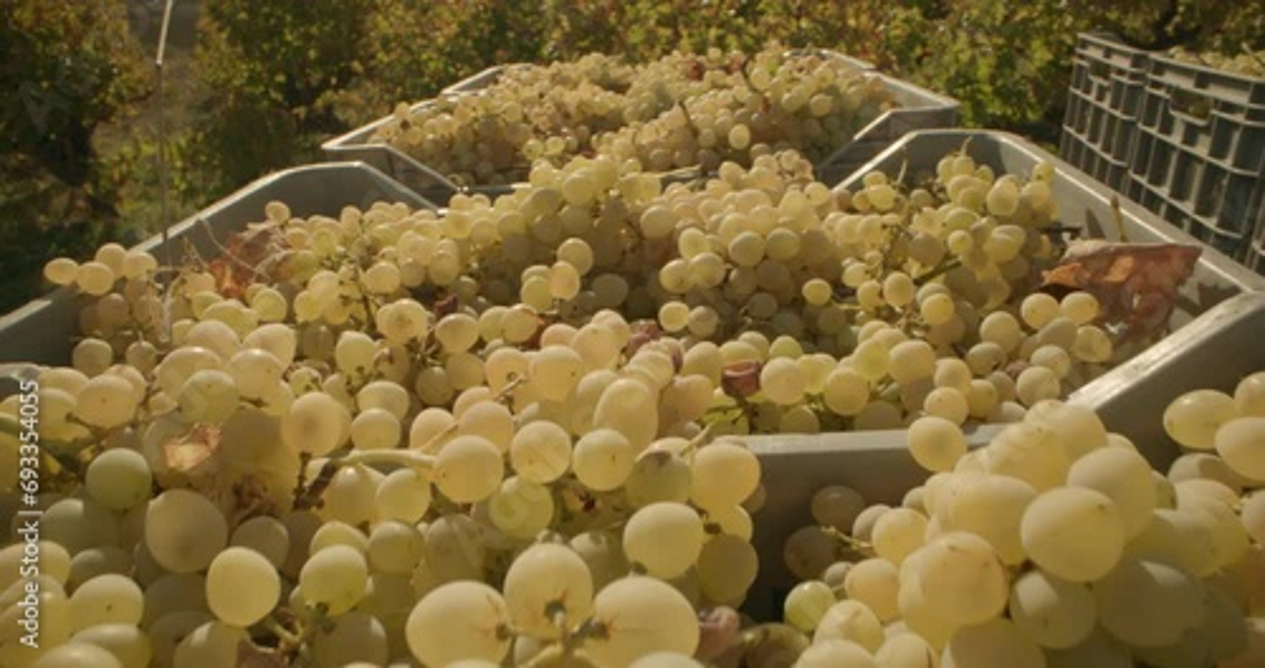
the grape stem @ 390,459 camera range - 15.5 in
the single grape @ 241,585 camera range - 14.3 in
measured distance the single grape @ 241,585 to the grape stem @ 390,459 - 2.1 in
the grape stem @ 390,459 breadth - 0.1 in
